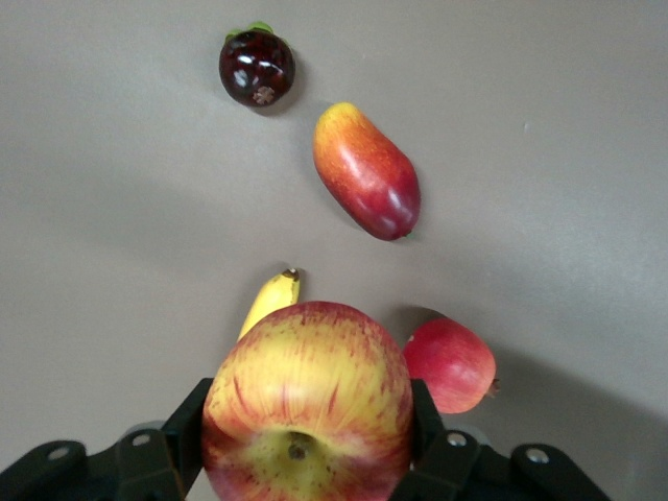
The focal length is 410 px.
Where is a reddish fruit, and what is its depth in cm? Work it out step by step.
Location: (446, 355)
Edge pixels: (420, 326), (480, 399)
Size in the image = √((480 − 420)² + (399 − 326)²) = 94 px
Real size ≈ 7.6 cm
Distance from the camera = focal length × real size / size in the image = 410 × 7.6 / 94 = 33.1 cm
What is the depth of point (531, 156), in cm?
35.9
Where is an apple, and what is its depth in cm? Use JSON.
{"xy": [307, 416], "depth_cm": 11.2}
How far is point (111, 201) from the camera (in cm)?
38.6
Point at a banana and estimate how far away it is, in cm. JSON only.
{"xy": [279, 292], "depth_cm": 35.8}
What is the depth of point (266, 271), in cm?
39.0
